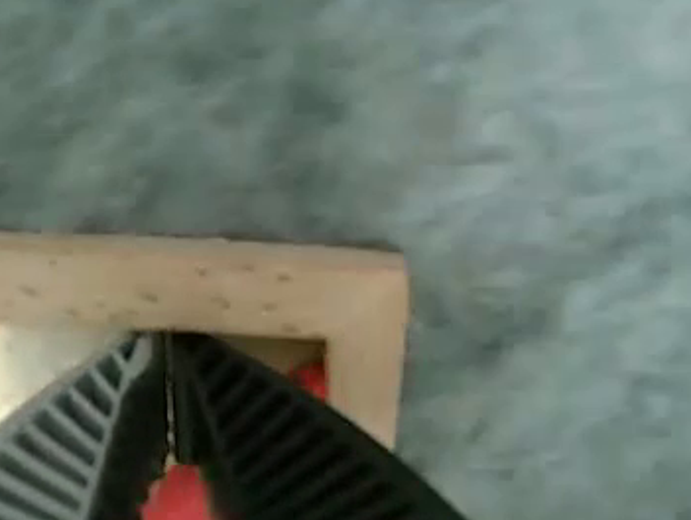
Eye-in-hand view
the wooden tray near (x=28, y=276) to point (x=428, y=266) dist: 2.0 inches
direct distance point (x=497, y=195)–point (x=219, y=121): 1.4 inches
distance from point (x=172, y=130) to point (x=77, y=259): 0.8 inches
depth reading for the wooden tray near (x=28, y=276): 4.3 inches
range point (x=247, y=251) to point (x=97, y=231): 0.8 inches
point (x=497, y=195) z distance from camera: 4.5 inches
point (x=172, y=130) z distance from camera: 4.2 inches
